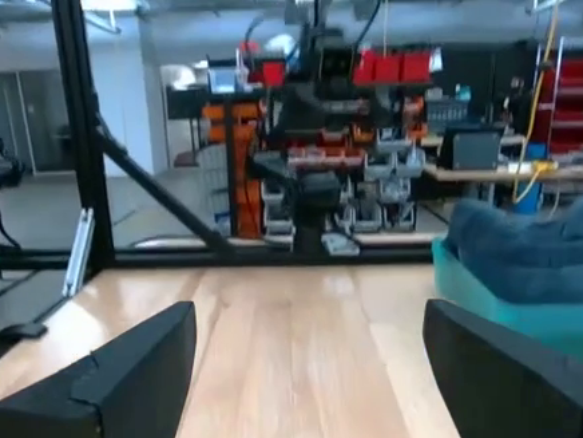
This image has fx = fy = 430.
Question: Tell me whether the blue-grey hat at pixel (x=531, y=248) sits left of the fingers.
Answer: no

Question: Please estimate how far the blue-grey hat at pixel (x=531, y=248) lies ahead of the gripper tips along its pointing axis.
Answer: Around 337 mm to go.

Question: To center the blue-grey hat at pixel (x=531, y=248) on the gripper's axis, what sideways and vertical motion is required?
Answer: You'd move 275 mm right and 112 mm down.

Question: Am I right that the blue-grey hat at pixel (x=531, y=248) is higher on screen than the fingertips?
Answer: Yes.

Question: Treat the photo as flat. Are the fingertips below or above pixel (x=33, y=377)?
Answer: The fingertips appear above pixel (x=33, y=377) in the photo.

